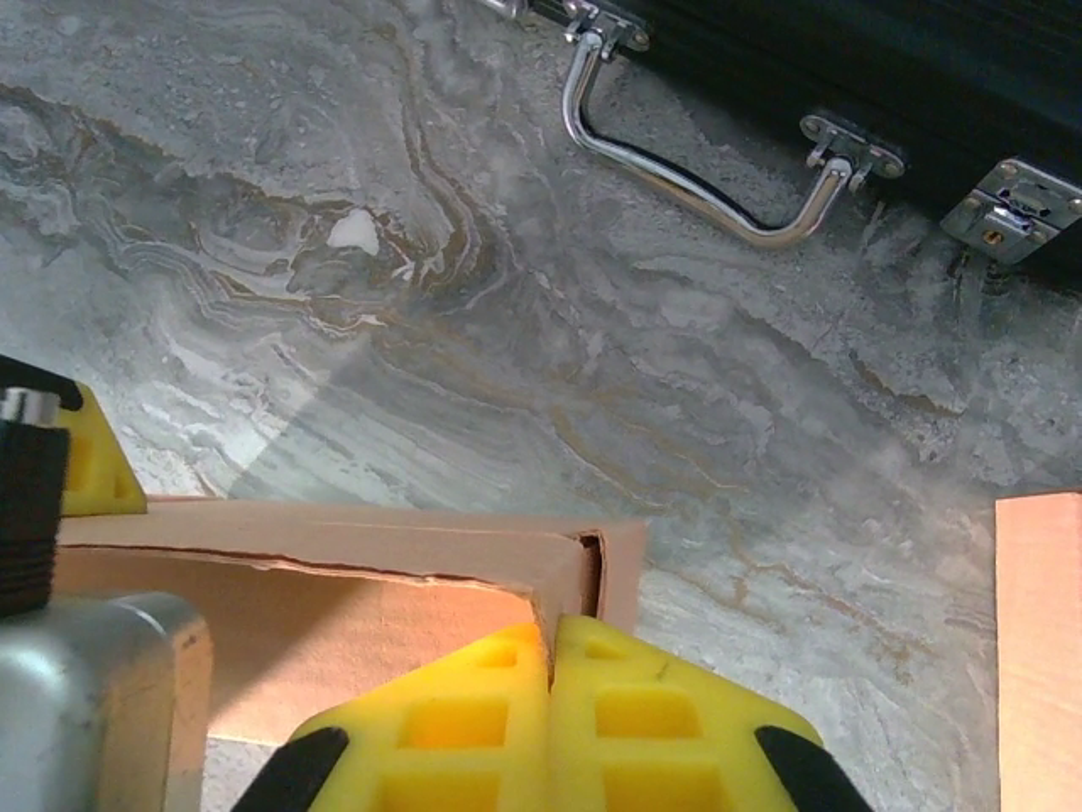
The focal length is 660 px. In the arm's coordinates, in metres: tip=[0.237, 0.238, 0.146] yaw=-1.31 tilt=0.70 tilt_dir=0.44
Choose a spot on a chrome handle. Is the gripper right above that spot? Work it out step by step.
Chrome handle: at (673, 181)
Spot straight below the gripper: (607, 607)
Offset right in the image ≈ 0.030 m
Offset up in the image ≈ 0.145 m
Image right, in the arm's axes = (cos(yaw), sin(yaw)) = (cos(-1.31), sin(-1.31)) = (0.258, -0.966)
Image up, in the arm's axes = (-sin(yaw), cos(yaw)) = (0.966, 0.258)
Move = offset right × image right + offset up × image up = 0.030 × (0.258, -0.966) + 0.145 × (0.966, 0.258) = (0.148, 0.008) m
Goal = tip + move = (0.237, 0.238) + (0.148, 0.008) = (0.385, 0.246) m
Distance to move = √(0.148² + 0.008²) = 0.148 m
Lined up (within 0.02 m)? 0.148 ≥ 0.02, so no
